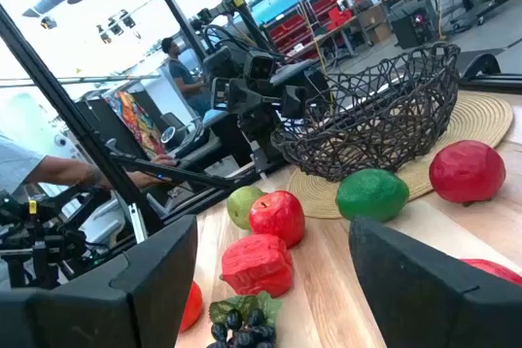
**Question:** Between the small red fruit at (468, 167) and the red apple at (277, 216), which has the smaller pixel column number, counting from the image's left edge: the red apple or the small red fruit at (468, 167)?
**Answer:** the red apple

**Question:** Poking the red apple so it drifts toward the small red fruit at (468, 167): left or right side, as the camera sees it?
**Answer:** left

